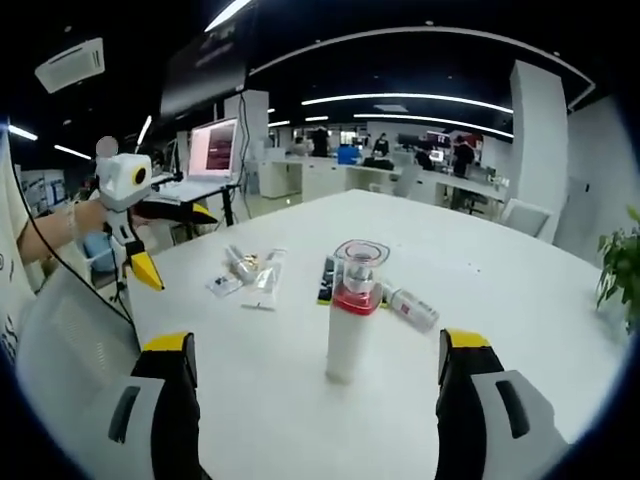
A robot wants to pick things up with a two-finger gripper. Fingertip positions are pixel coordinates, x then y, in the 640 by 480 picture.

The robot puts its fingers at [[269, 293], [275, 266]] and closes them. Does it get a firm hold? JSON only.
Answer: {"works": false, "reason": "too_narrow"}

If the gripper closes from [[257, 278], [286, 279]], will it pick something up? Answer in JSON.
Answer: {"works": true}

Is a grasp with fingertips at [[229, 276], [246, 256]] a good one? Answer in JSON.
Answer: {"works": true}

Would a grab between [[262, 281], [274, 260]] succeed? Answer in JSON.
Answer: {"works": false, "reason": "misses"}

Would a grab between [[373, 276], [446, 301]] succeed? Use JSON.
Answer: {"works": false, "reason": "finger_hits_object"}

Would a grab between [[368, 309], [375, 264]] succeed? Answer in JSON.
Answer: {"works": true}

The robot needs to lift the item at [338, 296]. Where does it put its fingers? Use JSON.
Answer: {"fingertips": [[320, 271], [390, 300]]}

